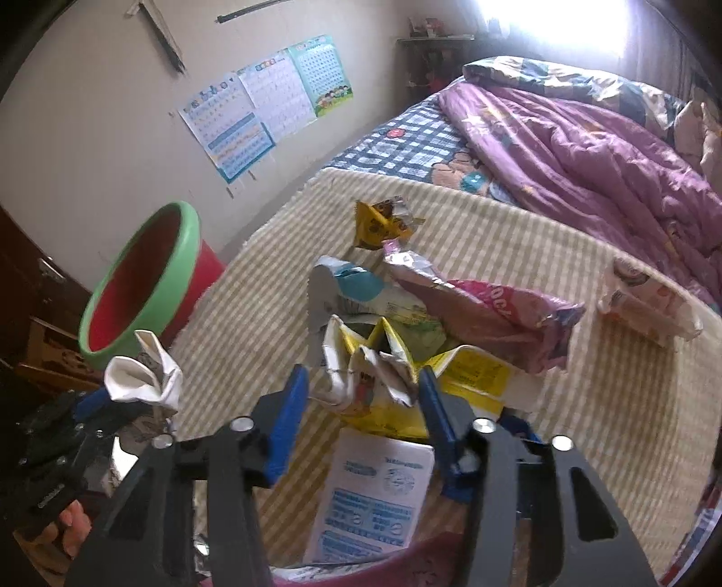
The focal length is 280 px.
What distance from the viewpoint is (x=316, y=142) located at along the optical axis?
5.518 ft

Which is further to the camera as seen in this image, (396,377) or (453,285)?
(453,285)

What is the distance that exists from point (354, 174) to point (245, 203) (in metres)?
1.477

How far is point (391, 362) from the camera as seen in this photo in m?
0.114

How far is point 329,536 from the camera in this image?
0.105 metres

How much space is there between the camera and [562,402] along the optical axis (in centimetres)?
13.8

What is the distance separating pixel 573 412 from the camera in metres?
0.132

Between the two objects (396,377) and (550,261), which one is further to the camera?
(550,261)

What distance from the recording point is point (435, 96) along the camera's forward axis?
111.7cm

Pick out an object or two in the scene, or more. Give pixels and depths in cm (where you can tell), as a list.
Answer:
- white wrapper (649, 302)
- yellow wrapper (383, 221): 21.0 cm
- pink bag (492, 306): 15.2 cm
- crumpled yellow carton (379, 383): 11.3 cm
- blue-and-white carton (374, 491): 11.4 cm

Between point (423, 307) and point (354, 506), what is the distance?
119 millimetres

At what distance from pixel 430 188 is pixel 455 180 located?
1.992 feet

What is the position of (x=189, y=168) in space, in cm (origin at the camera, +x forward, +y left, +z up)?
(113.6, 91.7, 72.3)

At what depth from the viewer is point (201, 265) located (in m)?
0.278

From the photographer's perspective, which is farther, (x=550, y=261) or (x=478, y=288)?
(x=550, y=261)

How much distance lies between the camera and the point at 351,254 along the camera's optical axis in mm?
243

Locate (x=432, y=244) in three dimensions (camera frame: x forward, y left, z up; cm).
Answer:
(22.5, -5.9, 5.0)

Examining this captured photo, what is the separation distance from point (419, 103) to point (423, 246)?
1326 mm
